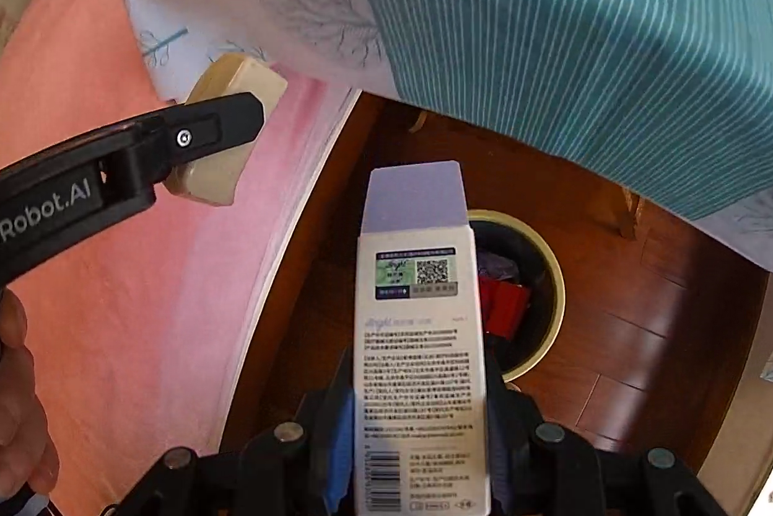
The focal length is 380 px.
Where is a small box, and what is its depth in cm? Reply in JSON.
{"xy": [422, 467], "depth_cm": 8.7}
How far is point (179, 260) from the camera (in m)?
0.325
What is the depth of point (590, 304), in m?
0.707
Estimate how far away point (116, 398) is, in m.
0.298
